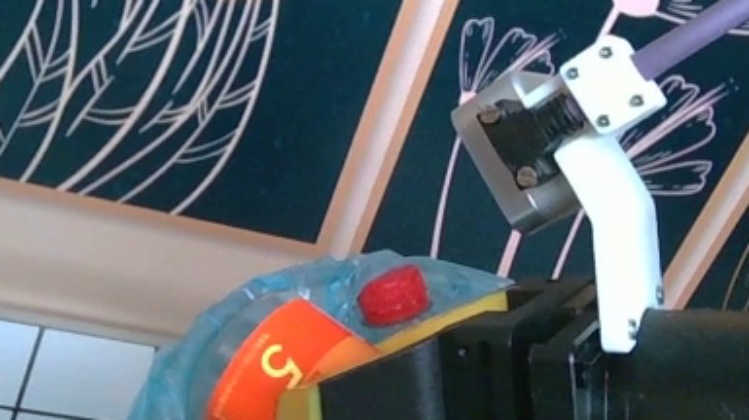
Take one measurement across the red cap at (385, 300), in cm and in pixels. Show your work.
Physical size ~ 2.9 cm
Edge pixels: (362, 309), (424, 286)
Size in pixels = sqrt((424 - 362)**2 + (309 - 286)**2) = 66 px
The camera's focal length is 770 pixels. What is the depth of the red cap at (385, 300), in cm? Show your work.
Depth = focal length * physical size / size in pixels = 770 * 2.9 / 66 = 33.8 cm
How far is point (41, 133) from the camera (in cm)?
62.7
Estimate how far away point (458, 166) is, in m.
0.682
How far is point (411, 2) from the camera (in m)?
0.609
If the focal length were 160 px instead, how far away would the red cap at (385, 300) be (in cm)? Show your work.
Depth = focal length * physical size / size in pixels = 160 * 2.9 / 66 = 7.0 cm
